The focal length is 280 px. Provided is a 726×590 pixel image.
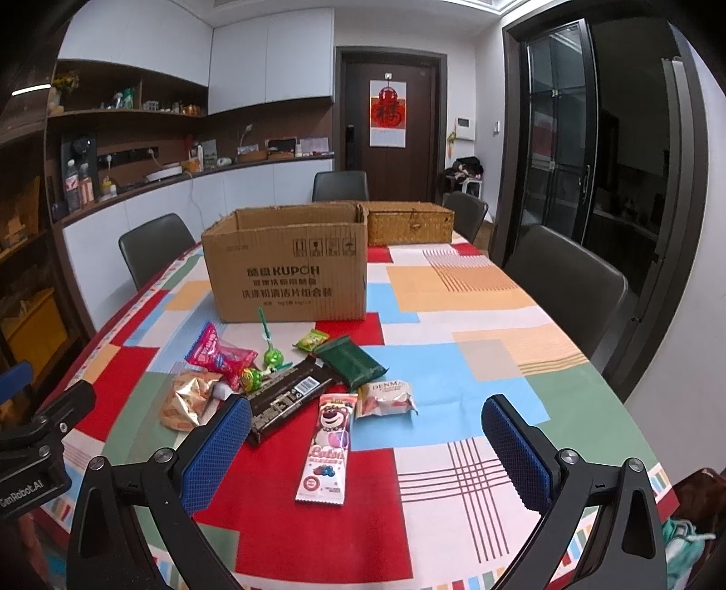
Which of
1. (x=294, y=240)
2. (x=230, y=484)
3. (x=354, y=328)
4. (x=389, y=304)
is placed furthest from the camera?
(x=389, y=304)

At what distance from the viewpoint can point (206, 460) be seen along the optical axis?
0.067 metres

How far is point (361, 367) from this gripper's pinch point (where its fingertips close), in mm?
191

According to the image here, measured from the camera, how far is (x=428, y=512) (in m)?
0.182

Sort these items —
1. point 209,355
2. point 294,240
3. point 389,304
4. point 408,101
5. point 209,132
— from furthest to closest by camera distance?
point 408,101 > point 209,132 > point 389,304 > point 294,240 > point 209,355

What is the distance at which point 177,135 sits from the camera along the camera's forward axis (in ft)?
5.134

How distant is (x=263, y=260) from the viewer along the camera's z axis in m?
0.353

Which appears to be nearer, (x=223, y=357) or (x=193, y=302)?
(x=223, y=357)

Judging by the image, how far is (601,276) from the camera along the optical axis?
0.417m

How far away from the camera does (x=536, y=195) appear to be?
1520mm

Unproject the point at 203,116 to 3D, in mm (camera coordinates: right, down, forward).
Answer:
(-1333, -1605, 1569)

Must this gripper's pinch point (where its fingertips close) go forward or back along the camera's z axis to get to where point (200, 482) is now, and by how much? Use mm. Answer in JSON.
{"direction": "back", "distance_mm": 68}

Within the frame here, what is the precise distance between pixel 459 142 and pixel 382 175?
800 millimetres

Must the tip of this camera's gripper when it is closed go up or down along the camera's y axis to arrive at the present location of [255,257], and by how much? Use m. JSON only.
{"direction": "up", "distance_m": 0.111}

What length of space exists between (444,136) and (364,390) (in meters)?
2.515

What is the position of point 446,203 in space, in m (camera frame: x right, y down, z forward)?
(0.335, -0.466, 1.093)

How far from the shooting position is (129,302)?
0.468 m

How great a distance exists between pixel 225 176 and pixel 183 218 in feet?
2.341

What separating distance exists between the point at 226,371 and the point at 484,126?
2.526m

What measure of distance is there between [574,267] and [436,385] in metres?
0.467

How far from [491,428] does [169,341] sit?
17.75 inches

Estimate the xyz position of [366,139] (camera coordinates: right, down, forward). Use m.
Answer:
(-0.003, -1.583, 2.208)

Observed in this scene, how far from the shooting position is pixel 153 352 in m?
0.339

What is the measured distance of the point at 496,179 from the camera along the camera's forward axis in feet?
5.974

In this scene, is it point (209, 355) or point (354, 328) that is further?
point (354, 328)

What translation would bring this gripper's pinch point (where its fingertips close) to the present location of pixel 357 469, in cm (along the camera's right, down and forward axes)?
(-0.9, 10.2, 9.0)
